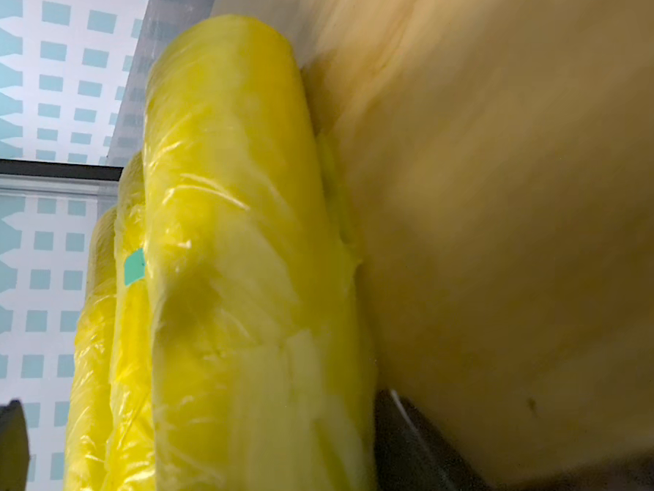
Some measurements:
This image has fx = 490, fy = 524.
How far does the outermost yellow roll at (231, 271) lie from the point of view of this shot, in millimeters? 92 mm
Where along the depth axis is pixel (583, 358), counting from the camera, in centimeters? 8.5 cm
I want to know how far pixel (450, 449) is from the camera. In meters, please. 0.096 m
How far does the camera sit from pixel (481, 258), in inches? 3.8 in
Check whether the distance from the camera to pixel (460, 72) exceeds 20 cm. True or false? false
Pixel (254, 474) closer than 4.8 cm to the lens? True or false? false
